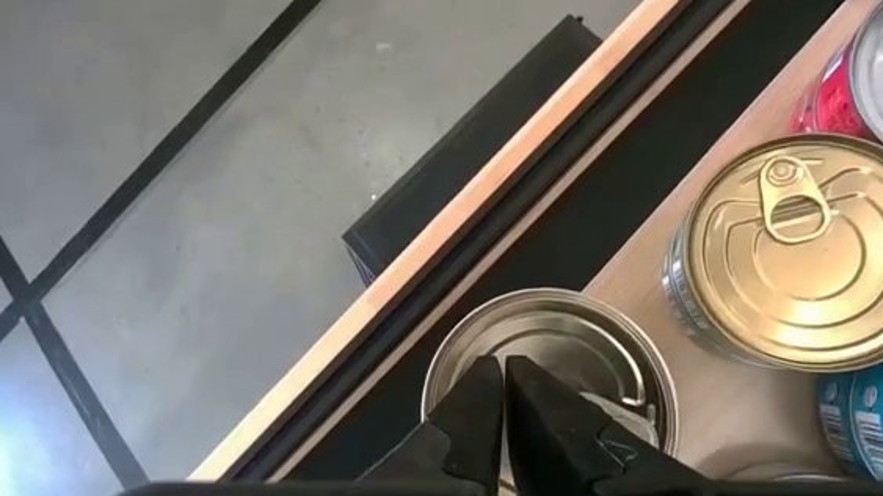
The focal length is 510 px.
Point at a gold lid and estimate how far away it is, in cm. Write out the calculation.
Position in the image: (822, 226)
Opposite edges: (820, 135), (820, 369)
Span in the image = 369 - 135 = 234 px
Real span ~ 8.2 cm
Depth = focal length * real span / span in the image = 510 * 8.2 / 234 = 17.9 cm
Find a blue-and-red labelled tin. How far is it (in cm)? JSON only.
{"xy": [833, 383], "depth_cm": 20.3}
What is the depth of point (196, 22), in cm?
145.5
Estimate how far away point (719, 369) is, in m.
0.23
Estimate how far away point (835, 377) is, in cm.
20.2
